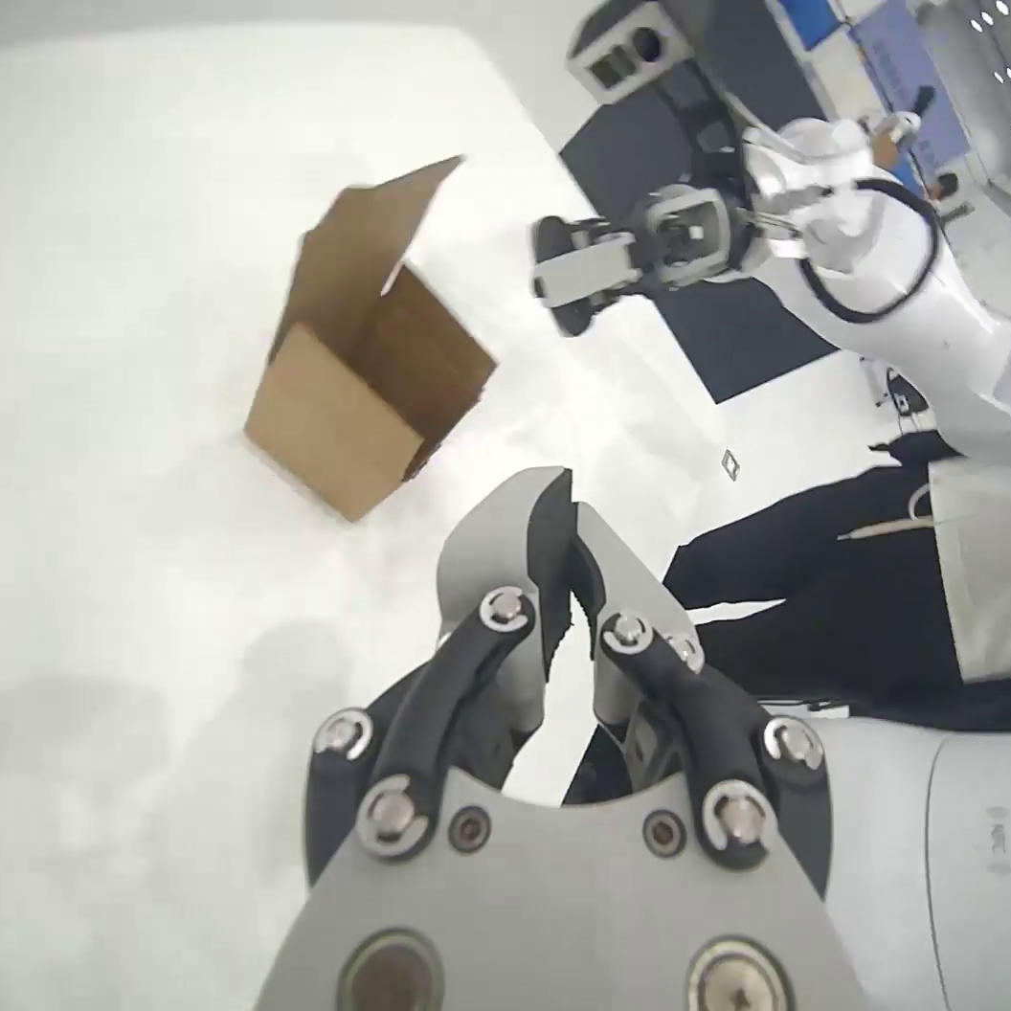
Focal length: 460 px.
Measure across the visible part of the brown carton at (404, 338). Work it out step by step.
Physical span ~ 10.6 cm
Edge pixels: (286, 302), (493, 366)
Span in the image = sqrt((493 - 286)**2 + (366 - 302)**2) = 217 px
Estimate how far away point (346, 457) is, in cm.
23.4
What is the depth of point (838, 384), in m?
4.015
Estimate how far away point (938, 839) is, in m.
0.257
